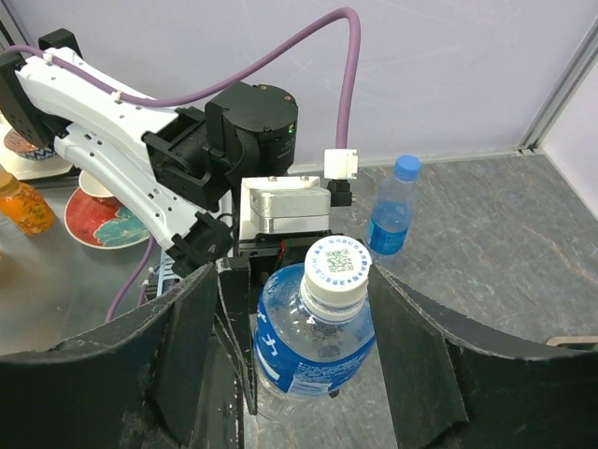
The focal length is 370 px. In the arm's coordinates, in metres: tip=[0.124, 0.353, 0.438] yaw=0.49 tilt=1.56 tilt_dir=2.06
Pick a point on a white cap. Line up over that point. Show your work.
White cap: at (337, 261)
Going straight down, the gripper lands at: (291, 318)
Offset right in the picture ≈ 0.019 m
Offset up in the picture ≈ 0.009 m
Picture right, in the arm's axes = (cos(yaw), sin(yaw)) = (cos(0.49), sin(0.49)) = (0.882, 0.471)
Picture up, in the arm's axes = (-sin(yaw), cos(yaw)) = (-0.471, 0.882)
Move = offset right × picture right + offset up × picture up = 0.019 × (0.882, 0.471) + 0.009 × (-0.471, 0.882) = (0.013, 0.017) m
Goal = tip + move = (0.124, 0.353) + (0.013, 0.017) = (0.137, 0.370) m
Distance to move = √(0.013² + 0.017²) = 0.021 m
Lined up to begin with (within 0.02 m)? 0.021 ≥ 0.02, so no
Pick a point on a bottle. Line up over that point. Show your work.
Bottle: at (314, 329)
Going straight down, the gripper lands at: (291, 318)
Offset right in the picture ≈ 0.011 m
Offset up in the picture ≈ -0.006 m
Picture right, in the arm's axes = (cos(yaw), sin(yaw)) = (cos(0.49), sin(0.49)) = (0.882, 0.471)
Picture up, in the arm's axes = (-sin(yaw), cos(yaw)) = (-0.471, 0.882)
Move = offset right × picture right + offset up × picture up = 0.011 × (0.882, 0.471) + (-0.006) × (-0.471, 0.882) = (0.013, 0.000) m
Goal = tip + move = (0.124, 0.353) + (0.013, 0.000) = (0.137, 0.353) m
Distance to move = √(0.013² + 0.000²) = 0.013 m
Lined up to begin with (within 0.02 m)? 0.013 < 0.02, so yes
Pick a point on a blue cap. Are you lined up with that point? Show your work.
Blue cap: at (407, 166)
Going straight down, the gripper lands at: (291, 318)
Offset right in the picture ≈ 0.155 m
Offset up in the picture ≈ 0.288 m
Picture right, in the arm's axes = (cos(yaw), sin(yaw)) = (cos(0.49), sin(0.49)) = (0.882, 0.471)
Picture up, in the arm's axes = (-sin(yaw), cos(yaw)) = (-0.471, 0.882)
Move = offset right × picture right + offset up × picture up = 0.155 × (0.882, 0.471) + 0.288 × (-0.471, 0.882) = (0.001, 0.327) m
Goal = tip + move = (0.124, 0.353) + (0.001, 0.327) = (0.125, 0.680) m
Distance to move = √(0.001² + 0.327²) = 0.327 m
Lined up (within 0.02 m)? 0.327 ≥ 0.02, so no
